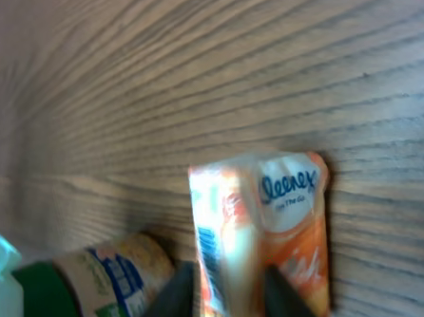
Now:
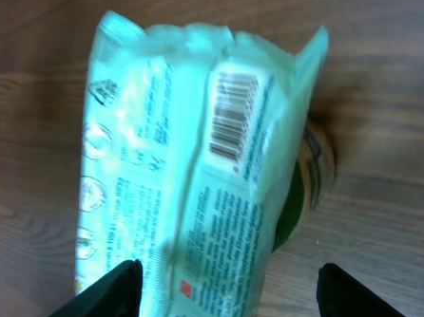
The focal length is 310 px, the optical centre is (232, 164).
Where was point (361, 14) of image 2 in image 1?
[182, 158]
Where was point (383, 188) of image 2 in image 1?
hidden
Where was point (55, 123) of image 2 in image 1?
[21, 220]
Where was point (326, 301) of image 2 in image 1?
on the gripper
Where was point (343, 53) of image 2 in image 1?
[175, 189]
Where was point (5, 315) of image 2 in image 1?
out of view
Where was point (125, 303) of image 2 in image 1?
on the gripper
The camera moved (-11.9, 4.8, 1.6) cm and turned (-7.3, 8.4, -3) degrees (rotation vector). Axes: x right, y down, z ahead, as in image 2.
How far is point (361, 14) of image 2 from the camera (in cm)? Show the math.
Match in image 1: (182, 158)
Lens distortion: small
Without the rotation = (182, 158) rotated by (7.3, -8.4, 3) degrees = (134, 113)
Parallax in x = 134 − 361 = -227 px
Pixels from centre = 134 − 232 = -98 px
Depth = (focal length × move right − pixels from centre × move ahead) / parallax = (310 × (-11.9) − (-98) × 1.6) / (-227) = (-3689 − (-156.8)) / (-227) = -3532.2 / (-227) = 15.6 cm
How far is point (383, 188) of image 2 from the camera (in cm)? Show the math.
Match in image 1: hidden, so can't triangulate
Depth by eye ≈ 16.3 cm
